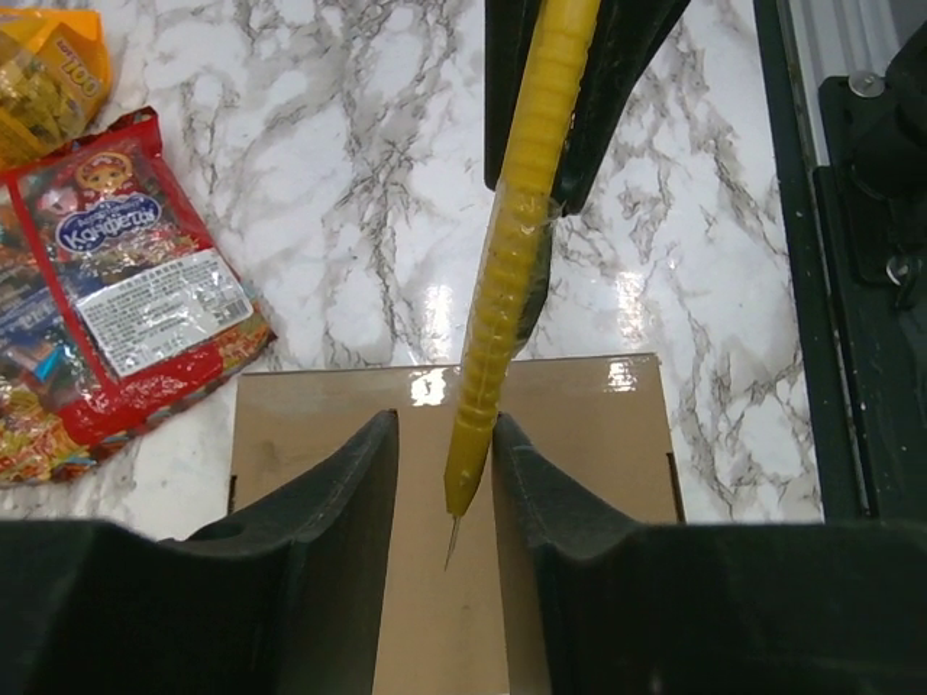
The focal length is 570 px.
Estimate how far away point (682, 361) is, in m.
0.42
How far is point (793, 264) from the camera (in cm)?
45.1
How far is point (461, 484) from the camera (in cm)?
11.7
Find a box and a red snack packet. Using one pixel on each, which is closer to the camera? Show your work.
Box: pixel (594, 413), depth: about 33.9 cm
Red snack packet: pixel (126, 317), depth: about 39.2 cm
Compare the depths: 33.9 < 39.2
Closer to the camera: box
